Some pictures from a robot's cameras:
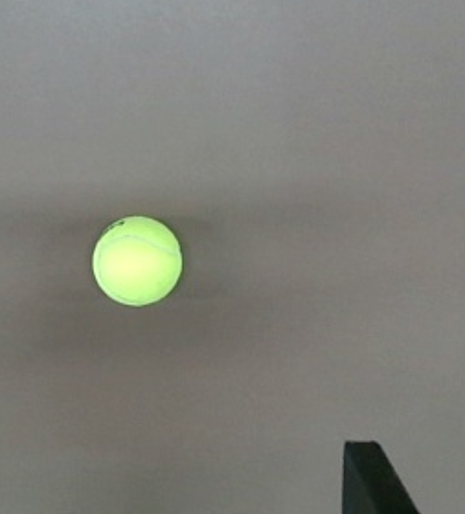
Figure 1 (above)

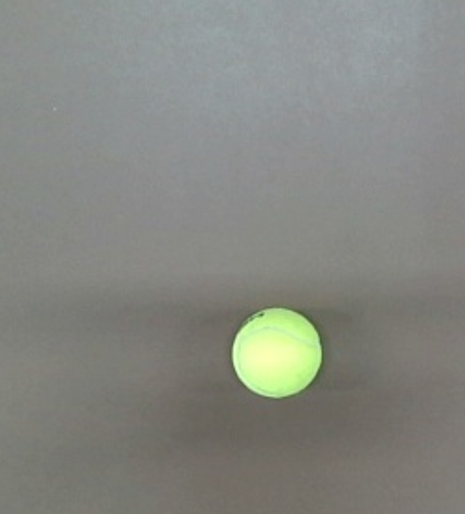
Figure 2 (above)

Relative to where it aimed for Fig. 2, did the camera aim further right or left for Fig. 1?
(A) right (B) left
(A)

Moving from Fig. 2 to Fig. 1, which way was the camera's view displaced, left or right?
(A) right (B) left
(A)

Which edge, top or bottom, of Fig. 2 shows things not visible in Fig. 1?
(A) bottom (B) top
(B)

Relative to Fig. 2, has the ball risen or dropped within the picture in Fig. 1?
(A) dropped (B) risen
(B)

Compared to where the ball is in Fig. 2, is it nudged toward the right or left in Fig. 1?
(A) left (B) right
(A)

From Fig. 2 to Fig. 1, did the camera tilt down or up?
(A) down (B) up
(A)

